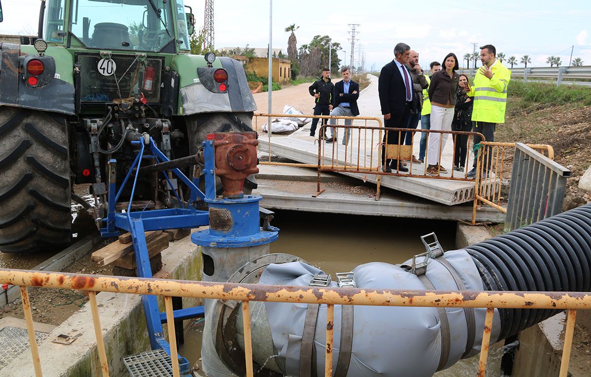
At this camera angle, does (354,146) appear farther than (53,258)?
Yes

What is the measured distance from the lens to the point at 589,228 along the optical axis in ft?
9.43

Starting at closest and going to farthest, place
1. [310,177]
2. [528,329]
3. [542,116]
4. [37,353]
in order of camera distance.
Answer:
[37,353] → [528,329] → [310,177] → [542,116]

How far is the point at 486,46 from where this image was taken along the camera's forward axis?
6480 millimetres

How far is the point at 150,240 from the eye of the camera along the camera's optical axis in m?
3.94

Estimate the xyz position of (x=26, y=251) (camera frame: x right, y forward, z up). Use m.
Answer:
(-2.50, 4.70, -0.59)

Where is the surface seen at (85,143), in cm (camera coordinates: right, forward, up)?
(-194, 466, 42)

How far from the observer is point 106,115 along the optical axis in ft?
14.9

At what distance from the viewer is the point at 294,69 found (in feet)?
197

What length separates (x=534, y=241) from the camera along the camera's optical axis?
266cm

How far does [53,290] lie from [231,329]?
232 cm

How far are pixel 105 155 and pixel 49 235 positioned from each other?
2.77 ft

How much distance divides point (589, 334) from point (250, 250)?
2.21 meters

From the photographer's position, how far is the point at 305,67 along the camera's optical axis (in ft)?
249

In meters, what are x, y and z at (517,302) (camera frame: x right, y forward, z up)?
(0.79, 1.80, -0.41)

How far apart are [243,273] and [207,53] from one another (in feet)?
8.77

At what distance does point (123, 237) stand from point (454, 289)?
2510 millimetres

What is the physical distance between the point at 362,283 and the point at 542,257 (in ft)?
3.34

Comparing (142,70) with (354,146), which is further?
(354,146)

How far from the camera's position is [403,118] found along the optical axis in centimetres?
698

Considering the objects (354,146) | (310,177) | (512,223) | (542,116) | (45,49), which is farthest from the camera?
(542,116)

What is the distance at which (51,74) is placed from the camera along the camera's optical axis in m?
4.07

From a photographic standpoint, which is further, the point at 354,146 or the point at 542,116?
the point at 542,116
